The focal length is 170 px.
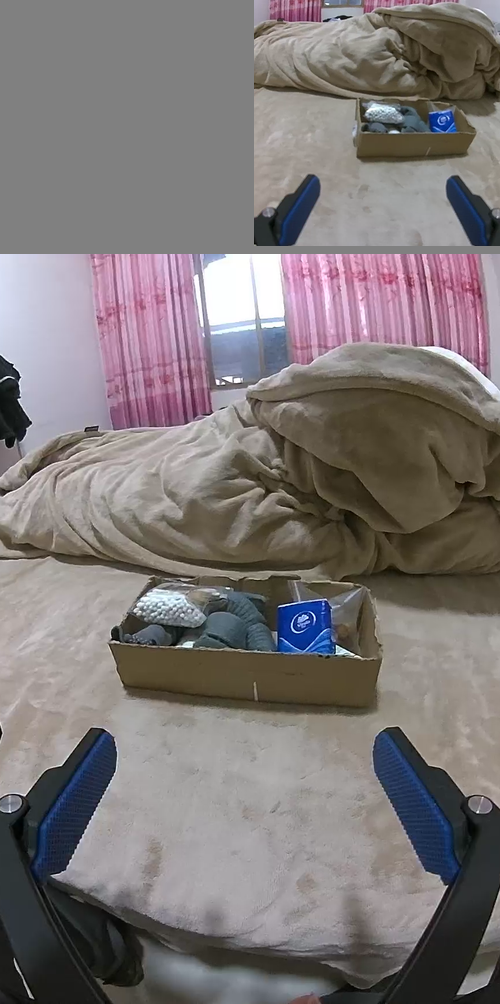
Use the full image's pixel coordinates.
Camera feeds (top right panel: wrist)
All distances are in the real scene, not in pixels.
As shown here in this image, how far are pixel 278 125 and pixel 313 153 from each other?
0.148 meters

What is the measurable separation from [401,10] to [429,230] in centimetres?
57.8

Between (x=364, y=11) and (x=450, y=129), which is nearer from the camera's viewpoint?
(x=450, y=129)

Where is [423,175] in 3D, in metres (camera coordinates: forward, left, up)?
(0.313, -0.089, -0.101)

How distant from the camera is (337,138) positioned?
0.368 metres

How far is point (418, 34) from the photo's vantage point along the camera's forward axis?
1.491 feet

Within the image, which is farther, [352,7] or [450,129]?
[352,7]

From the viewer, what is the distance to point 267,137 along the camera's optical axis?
1.125 ft

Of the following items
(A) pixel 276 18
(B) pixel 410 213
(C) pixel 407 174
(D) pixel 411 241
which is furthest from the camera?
(A) pixel 276 18

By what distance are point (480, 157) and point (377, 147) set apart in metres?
0.257

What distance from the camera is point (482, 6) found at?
175.1 centimetres

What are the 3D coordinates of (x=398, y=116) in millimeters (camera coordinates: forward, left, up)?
(336, -43, 12)

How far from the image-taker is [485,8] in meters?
1.714

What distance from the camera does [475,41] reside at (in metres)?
0.385

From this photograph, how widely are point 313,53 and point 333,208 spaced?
1.501ft

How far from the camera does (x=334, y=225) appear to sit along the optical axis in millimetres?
222

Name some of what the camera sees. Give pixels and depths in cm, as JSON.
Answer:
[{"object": "shallow cardboard box", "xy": [413, 143], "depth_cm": 31.8}, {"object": "blue packet", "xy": [442, 121], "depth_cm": 35.8}, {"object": "heaped tan duvet", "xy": [369, 58], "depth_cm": 47.0}]

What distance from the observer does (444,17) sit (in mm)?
376
